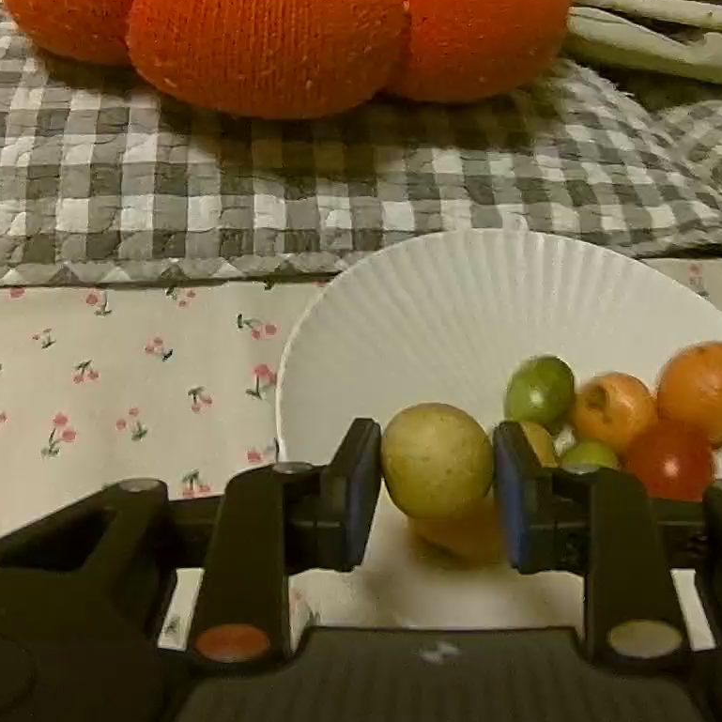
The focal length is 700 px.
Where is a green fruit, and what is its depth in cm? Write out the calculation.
Position in the image: (543, 389)
Edge pixels: (509, 381), (572, 399)
Size in the image = √((572 − 509)² + (399 − 381)²) = 66 px
True size ≈ 2.6 cm
Distance from the camera = focal length × true size ÷ size in the image = 700 × 2.6 ÷ 66 = 27.6 cm
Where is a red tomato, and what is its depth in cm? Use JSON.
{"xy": [668, 456], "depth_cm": 22.9}
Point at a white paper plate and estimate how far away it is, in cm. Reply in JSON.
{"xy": [438, 316], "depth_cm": 28.6}
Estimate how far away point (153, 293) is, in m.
0.29
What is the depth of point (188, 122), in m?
0.32
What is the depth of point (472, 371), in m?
0.28
